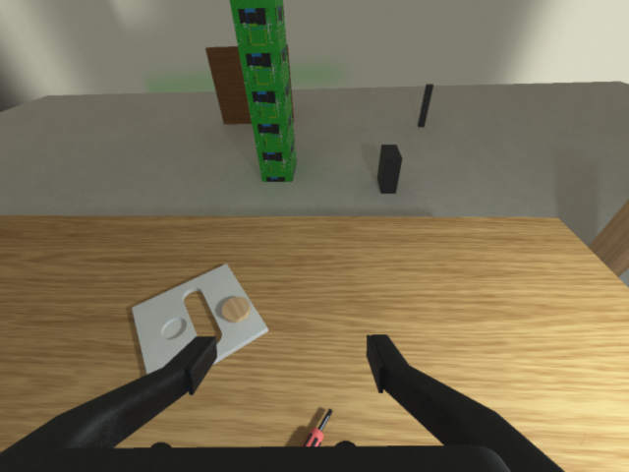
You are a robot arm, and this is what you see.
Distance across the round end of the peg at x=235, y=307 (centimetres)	5.4
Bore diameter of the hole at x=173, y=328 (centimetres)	4.7
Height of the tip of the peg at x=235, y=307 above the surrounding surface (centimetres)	1.1
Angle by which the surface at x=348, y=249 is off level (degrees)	0
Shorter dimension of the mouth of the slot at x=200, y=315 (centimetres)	4.1
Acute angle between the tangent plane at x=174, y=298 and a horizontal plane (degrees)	0
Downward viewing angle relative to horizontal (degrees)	41
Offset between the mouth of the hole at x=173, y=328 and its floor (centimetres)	0.8
